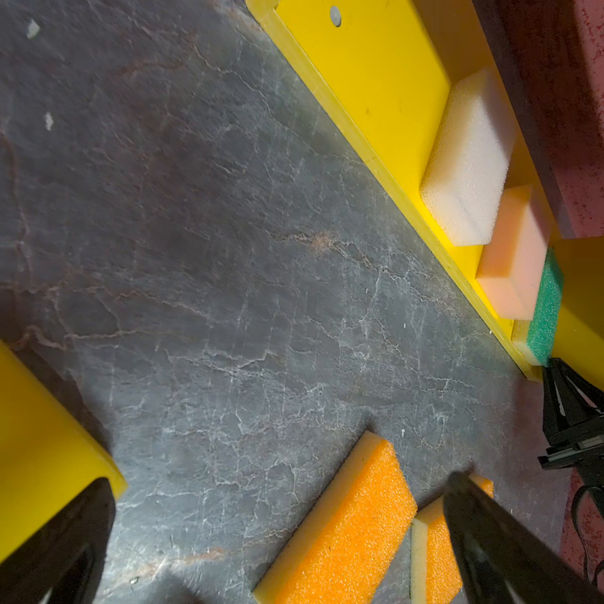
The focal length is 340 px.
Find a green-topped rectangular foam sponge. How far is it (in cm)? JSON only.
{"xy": [532, 334], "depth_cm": 36.7}
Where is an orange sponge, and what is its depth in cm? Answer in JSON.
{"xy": [331, 562], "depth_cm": 19.5}
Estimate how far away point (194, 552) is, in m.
0.16
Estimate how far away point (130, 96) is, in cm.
14.1
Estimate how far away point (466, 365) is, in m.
0.34
